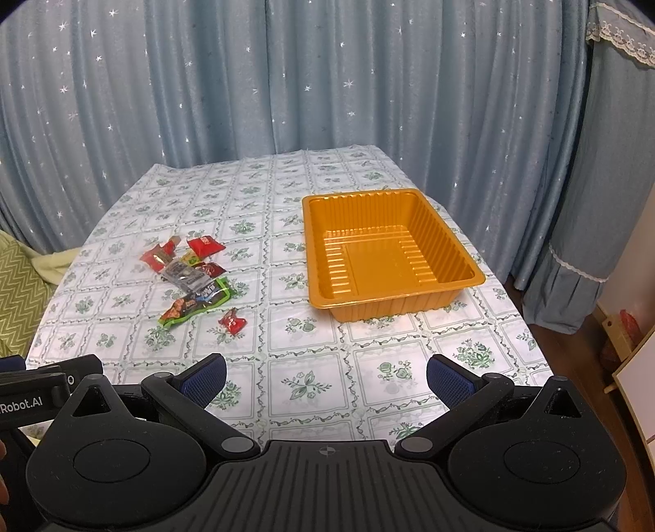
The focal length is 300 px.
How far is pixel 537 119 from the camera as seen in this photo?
0.914m

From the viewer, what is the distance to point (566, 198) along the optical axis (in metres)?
0.994

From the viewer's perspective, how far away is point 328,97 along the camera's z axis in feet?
2.890

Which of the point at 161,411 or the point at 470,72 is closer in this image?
the point at 161,411

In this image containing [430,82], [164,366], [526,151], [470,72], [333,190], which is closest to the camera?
[164,366]

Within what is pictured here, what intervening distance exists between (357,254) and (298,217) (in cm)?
16.5

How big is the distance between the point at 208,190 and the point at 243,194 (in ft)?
0.387

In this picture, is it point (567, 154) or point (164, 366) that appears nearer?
point (164, 366)

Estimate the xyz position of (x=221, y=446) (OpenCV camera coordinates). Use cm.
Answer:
(-2.2, 3.5, 5.6)

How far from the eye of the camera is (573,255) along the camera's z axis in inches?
39.99

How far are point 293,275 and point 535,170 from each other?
1.230 metres

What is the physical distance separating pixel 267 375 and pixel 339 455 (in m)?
0.307

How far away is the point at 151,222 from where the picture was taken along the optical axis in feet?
2.074

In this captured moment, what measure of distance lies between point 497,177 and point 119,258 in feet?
4.684

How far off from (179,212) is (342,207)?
0.390 metres

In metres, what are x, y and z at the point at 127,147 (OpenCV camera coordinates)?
(-0.712, -0.485, 0.851)

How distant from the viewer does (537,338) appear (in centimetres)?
124.2

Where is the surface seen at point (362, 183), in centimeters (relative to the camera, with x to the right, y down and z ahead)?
(8.7, -24.1, 70.9)

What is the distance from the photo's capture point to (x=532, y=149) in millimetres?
1003

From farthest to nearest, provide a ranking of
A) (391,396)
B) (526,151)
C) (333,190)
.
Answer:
(526,151)
(333,190)
(391,396)

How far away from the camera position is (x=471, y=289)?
1.395 ft

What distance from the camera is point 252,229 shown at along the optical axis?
0.582m

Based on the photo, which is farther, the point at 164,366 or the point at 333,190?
the point at 333,190
